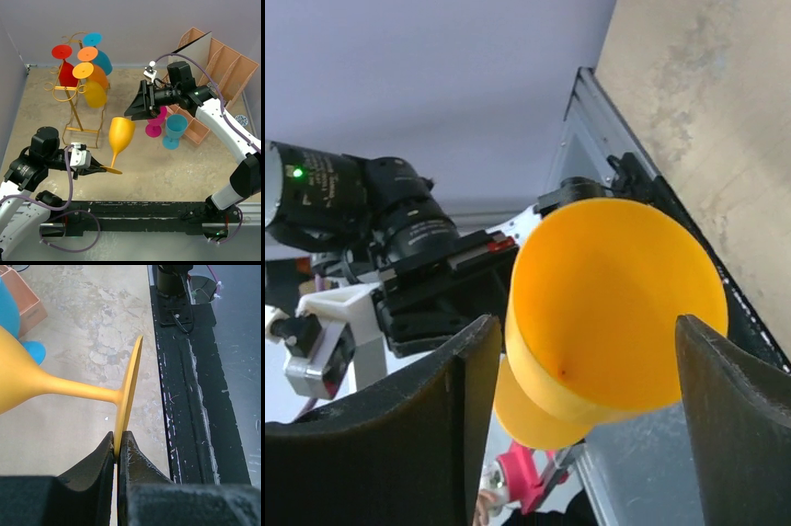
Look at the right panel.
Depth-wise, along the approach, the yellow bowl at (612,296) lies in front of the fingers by 1 inch.
